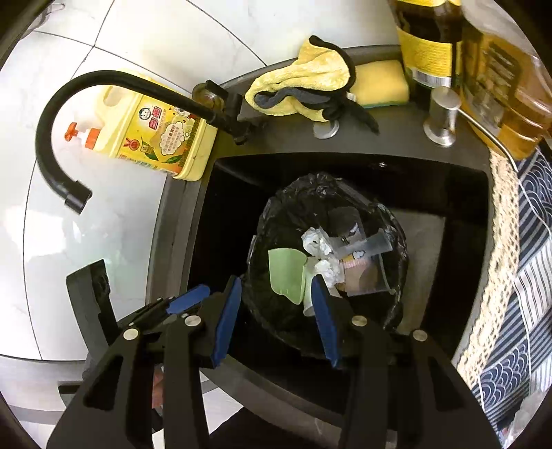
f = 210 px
### If I'm looking through this camera, how far away is the spot at (x=207, y=143)? Say it as you would aloud.
Thirty-four centimetres.

### Estimate the distance between the camera and the spot at (x=242, y=87). Say it as you would aloud.
Twenty-nine centimetres.

### please estimate depth for the spot at (x=93, y=189)
Say it as you would aloud.
Twenty-six centimetres.

### What is the depth value of the spot at (x=424, y=118)? Say it as you would aloud.
Seventeen centimetres.

### depth from camera for the spot at (x=325, y=272)
Say it as you would aloud.
Thirty-two centimetres.

### What's the camera depth reading for the spot at (x=332, y=321)? Say it as you would aloud.
Eight centimetres.

### Estimate the camera's range to the spot at (x=104, y=242). Say it as you would aloud.
Twenty-nine centimetres.

